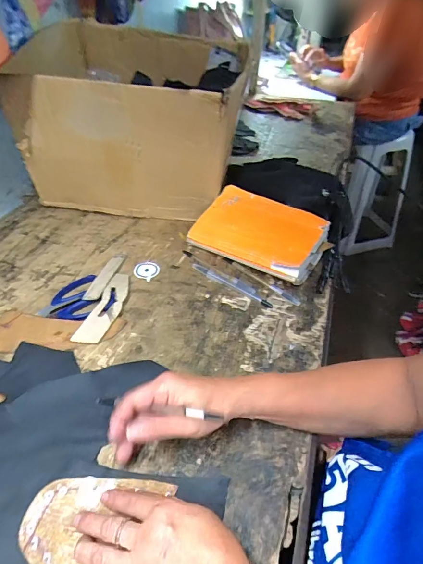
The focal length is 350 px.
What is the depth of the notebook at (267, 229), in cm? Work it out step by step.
Opposite edges: (202, 214), (320, 259)
Actual span ≈ 21.0 cm
Apparent span = √((320 - 202)² + (259 - 214)²) = 126 px
Depth = focal length × actual span / apparent span = 350 × 21.0 / 126 = 58.3 cm
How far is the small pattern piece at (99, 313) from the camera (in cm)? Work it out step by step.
Opposite edges: (128, 275), (80, 343)
Actual span ≈ 11.8 cm
Apparent span = √((128 - 80)² + (343 - 275)²) = 83 px
Depth = focal length × actual span / apparent span = 350 × 11.8 / 83 = 49.8 cm
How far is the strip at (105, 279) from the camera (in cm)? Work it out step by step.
Opposite edges: (119, 255), (88, 300)
Actual span ≈ 8.5 cm
Apparent span = √((119 - 88)² + (300 - 255)²) = 55 px
Depth = focal length × actual span / apparent span = 350 × 8.5 / 55 = 54.1 cm
